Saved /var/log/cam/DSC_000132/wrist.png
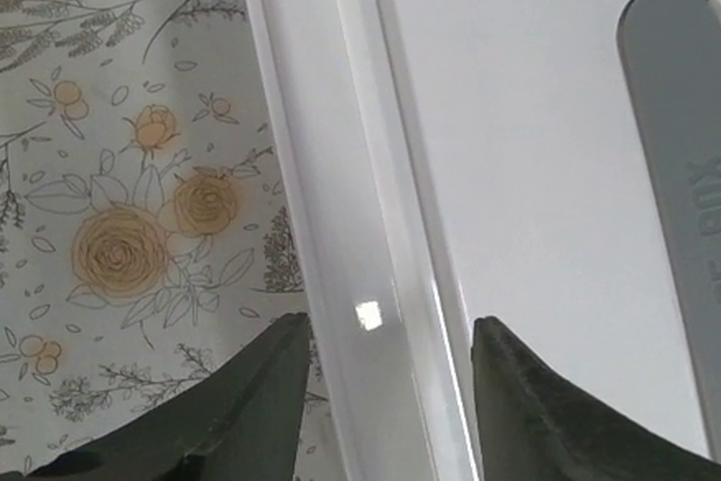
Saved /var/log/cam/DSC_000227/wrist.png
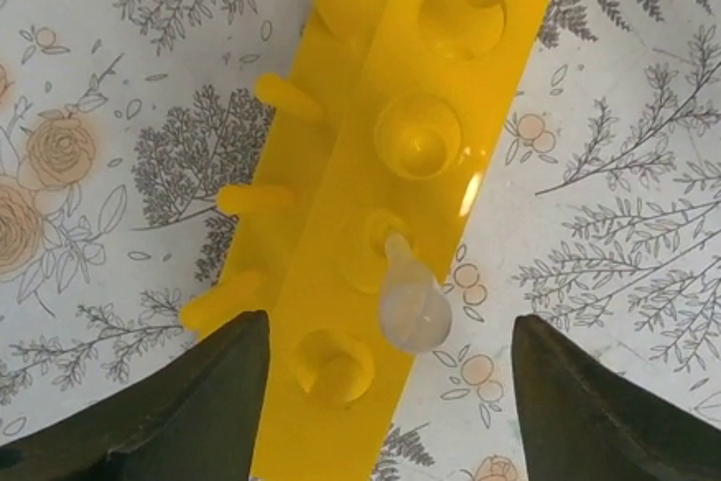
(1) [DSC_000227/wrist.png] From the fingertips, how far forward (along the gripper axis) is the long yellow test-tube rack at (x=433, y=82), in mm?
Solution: About 62 millimetres
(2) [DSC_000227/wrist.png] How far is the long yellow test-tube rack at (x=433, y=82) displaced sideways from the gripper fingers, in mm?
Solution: 10 millimetres right
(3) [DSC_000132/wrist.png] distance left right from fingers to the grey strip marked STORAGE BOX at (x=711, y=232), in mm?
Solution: 83 millimetres right
